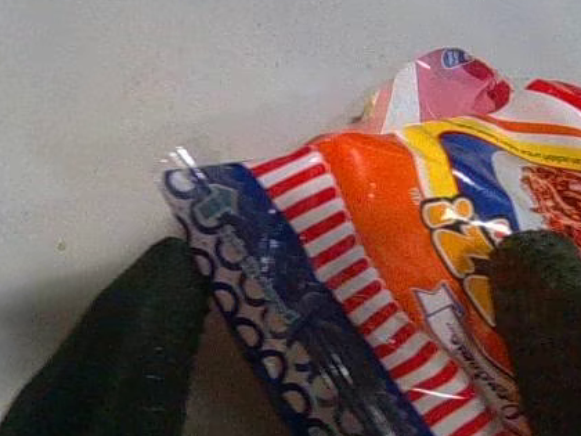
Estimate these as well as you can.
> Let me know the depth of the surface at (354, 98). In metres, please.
0.151 metres.
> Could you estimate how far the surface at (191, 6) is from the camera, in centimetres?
16.2 centimetres.
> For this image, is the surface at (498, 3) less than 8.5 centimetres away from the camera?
No.
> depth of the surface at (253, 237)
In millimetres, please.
96 millimetres.
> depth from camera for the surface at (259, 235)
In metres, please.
0.096 metres.
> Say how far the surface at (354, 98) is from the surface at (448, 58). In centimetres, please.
2.6 centimetres.
